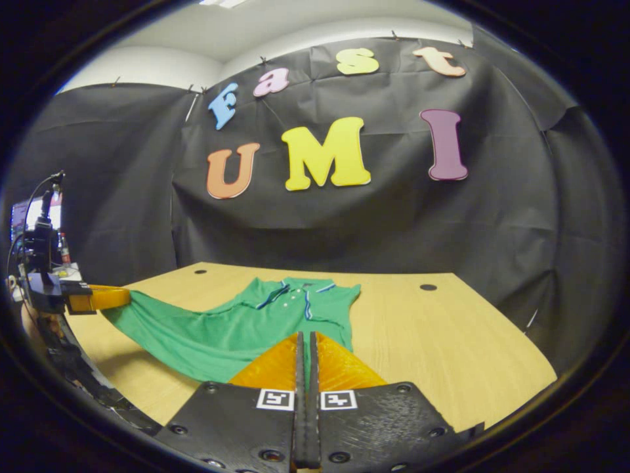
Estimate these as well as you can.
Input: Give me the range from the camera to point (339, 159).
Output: The camera is 734 millimetres from point (339, 159).
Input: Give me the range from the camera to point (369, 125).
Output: The camera is 665 millimetres from point (369, 125).
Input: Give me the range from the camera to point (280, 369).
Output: The camera is 86 millimetres from point (280, 369).
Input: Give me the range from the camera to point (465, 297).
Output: The camera is 437 millimetres from point (465, 297).
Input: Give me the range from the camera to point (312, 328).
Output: The camera is 391 millimetres from point (312, 328).
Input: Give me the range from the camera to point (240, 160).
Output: The camera is 898 millimetres from point (240, 160).
